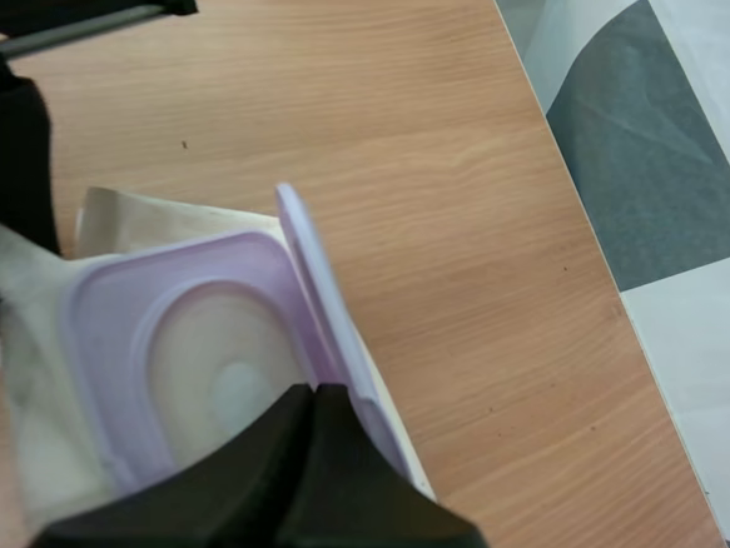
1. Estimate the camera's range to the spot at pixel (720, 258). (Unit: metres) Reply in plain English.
The spot at pixel (720, 258) has a depth from the camera of 0.26 m.
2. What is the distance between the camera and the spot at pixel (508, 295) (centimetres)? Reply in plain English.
In camera coordinates, the spot at pixel (508, 295) has a depth of 27 cm.
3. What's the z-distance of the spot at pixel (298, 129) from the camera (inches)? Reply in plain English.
From the lens, the spot at pixel (298, 129) is about 10 in away.
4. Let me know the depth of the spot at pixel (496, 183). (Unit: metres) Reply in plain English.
The spot at pixel (496, 183) has a depth from the camera of 0.29 m.
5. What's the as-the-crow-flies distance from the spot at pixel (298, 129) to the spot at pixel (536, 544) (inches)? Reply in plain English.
A string stretched from the spot at pixel (298, 129) to the spot at pixel (536, 544) would measure 10 in.
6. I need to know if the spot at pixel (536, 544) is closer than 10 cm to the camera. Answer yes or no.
No.
